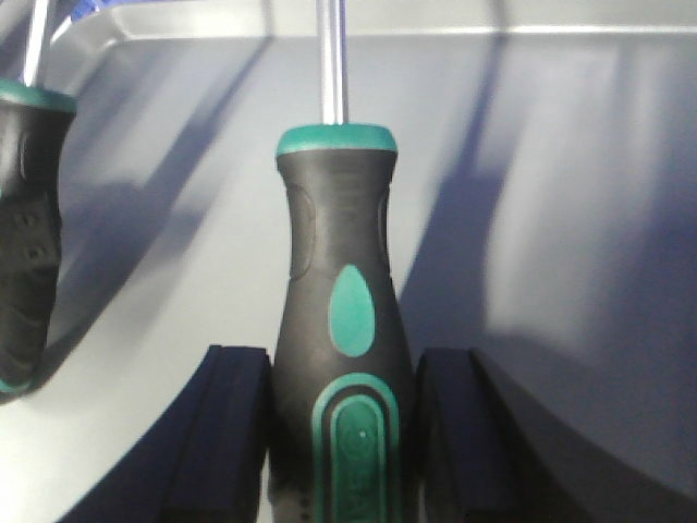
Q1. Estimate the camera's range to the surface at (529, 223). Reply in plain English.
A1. Looks like 0.174 meters.

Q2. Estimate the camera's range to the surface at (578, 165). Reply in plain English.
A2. Looks like 0.180 meters.

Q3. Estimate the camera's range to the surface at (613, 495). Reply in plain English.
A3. Looks like 0.063 meters.

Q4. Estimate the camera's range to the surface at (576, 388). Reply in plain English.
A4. Looks like 0.145 meters.

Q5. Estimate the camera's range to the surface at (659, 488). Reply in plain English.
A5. Looks like 0.064 meters.

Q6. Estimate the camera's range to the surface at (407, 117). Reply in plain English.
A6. Looks like 0.215 meters.

